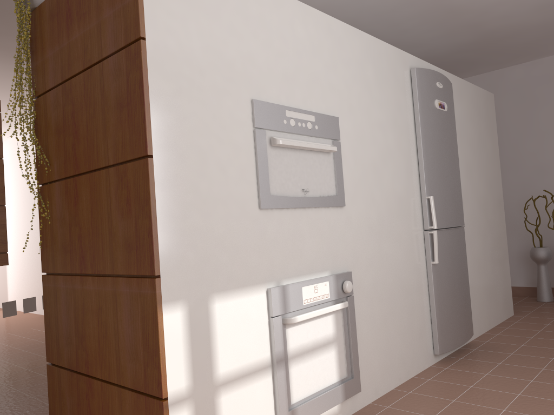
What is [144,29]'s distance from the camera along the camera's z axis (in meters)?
1.62

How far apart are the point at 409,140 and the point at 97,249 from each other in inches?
79.5

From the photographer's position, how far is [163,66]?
5.46 ft

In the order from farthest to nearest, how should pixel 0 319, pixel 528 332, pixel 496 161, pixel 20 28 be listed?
pixel 0 319 > pixel 496 161 > pixel 528 332 > pixel 20 28

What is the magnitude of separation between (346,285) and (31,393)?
216 centimetres

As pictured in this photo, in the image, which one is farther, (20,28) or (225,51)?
(20,28)

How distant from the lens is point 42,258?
2.16 metres

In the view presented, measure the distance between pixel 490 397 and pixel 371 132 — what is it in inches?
59.4

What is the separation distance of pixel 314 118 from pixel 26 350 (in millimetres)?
3530

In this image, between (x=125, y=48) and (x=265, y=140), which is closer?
(x=125, y=48)

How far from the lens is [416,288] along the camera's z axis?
9.62ft

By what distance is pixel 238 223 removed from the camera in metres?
1.87

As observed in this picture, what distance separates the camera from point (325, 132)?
2.33 metres

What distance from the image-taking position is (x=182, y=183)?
1.69 metres

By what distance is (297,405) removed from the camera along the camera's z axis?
203 centimetres

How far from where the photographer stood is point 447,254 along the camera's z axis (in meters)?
3.16

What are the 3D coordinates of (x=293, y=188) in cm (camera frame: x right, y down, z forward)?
(7, -8, 212)

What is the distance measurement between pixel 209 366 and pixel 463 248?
2317mm

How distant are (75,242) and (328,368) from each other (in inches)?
48.9

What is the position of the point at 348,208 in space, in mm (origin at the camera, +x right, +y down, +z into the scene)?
(363, 4, 2448)

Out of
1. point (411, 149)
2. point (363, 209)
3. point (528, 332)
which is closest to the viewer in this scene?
point (363, 209)

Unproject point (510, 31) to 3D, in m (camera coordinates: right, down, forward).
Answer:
(2.04, -1.54, 4.19)

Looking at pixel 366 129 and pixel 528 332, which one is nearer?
pixel 366 129
